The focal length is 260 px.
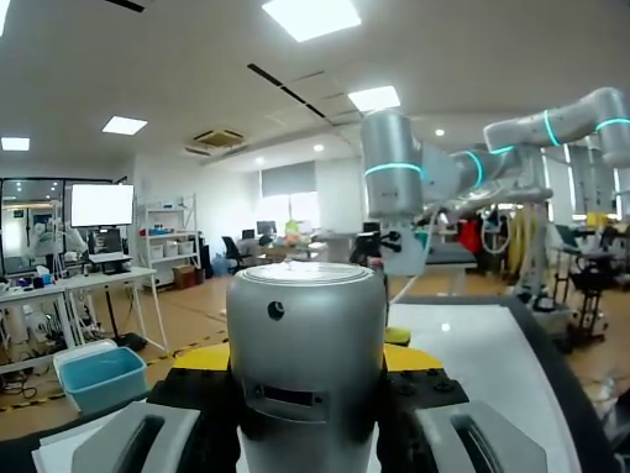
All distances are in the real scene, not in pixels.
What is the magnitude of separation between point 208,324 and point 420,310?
8.231ft

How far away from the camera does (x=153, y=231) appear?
3975 millimetres

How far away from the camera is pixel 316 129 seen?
4154 millimetres

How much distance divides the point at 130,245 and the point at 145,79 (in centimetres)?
340.0

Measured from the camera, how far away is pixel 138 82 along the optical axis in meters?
1.92

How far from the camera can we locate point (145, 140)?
3.50 metres

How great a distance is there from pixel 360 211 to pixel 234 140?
287.8 cm

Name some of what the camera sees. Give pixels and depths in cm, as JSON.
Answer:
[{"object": "silver inspection probe", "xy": [306, 336], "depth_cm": 6.7}]

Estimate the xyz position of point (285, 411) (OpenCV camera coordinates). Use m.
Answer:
(-0.009, 0.054, 0.067)

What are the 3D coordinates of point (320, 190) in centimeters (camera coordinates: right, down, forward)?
(12.1, -98.5, 558.9)

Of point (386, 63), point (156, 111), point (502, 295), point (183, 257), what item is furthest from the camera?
point (183, 257)

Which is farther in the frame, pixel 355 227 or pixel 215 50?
pixel 355 227

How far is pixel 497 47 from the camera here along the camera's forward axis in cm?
155.5

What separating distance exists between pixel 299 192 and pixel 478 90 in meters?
4.17

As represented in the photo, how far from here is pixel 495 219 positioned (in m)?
3.72

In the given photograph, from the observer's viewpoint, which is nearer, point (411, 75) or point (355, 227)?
point (411, 75)

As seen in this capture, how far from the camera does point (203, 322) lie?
102.70 inches

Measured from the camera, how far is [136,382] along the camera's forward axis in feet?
3.26
